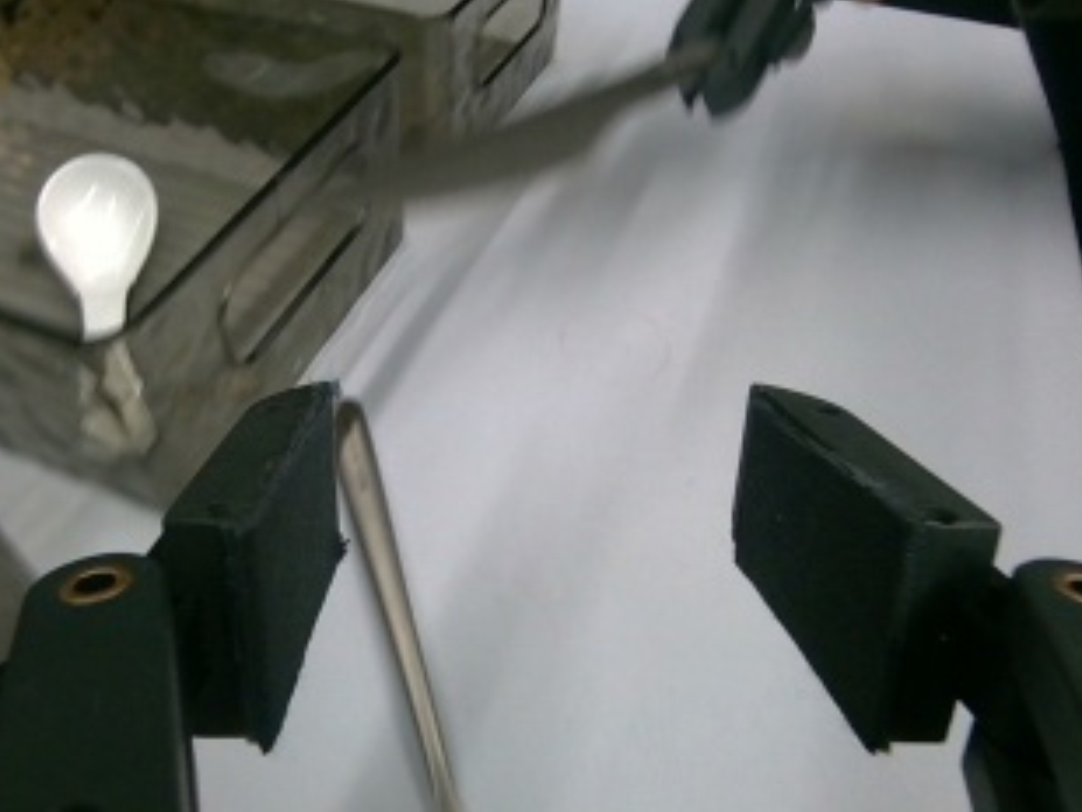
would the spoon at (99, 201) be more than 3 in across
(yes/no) no
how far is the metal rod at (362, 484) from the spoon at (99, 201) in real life It's about 6.3 in.
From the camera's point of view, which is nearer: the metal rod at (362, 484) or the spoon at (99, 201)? Pretty sure it's the metal rod.
